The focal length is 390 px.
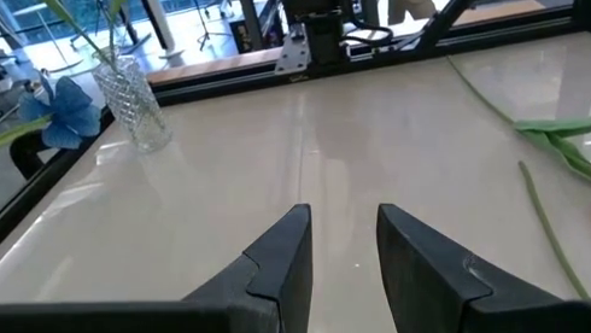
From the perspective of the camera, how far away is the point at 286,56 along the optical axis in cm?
63.2

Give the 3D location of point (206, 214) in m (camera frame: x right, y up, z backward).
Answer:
(-0.086, -0.046, -0.385)

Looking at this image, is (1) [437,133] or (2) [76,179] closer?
(1) [437,133]

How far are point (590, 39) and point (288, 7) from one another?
0.399m

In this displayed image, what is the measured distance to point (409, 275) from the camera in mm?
80

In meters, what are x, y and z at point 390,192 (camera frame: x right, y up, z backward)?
(0.085, -0.023, -0.347)

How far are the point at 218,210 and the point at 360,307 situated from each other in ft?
0.580

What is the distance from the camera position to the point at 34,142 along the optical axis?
0.544 m

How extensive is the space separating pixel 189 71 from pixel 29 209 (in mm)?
377

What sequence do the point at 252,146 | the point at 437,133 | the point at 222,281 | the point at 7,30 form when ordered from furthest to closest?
1. the point at 7,30
2. the point at 252,146
3. the point at 437,133
4. the point at 222,281

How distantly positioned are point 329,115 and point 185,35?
11.815 ft

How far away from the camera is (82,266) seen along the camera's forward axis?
14.37 inches

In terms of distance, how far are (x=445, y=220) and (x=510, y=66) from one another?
282 millimetres

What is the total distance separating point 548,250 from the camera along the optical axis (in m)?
0.264

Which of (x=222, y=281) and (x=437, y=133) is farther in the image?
(x=437, y=133)

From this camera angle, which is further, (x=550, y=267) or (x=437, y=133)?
(x=437, y=133)

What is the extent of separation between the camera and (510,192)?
0.313 metres

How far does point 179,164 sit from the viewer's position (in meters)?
0.472

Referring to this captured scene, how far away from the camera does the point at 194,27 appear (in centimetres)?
374.6

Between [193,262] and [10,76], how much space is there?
4.340 m

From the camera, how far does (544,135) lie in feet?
1.098

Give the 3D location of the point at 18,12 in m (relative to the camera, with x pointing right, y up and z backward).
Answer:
(-2.619, 1.458, -3.711)

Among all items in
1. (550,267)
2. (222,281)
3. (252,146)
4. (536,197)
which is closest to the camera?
(222,281)
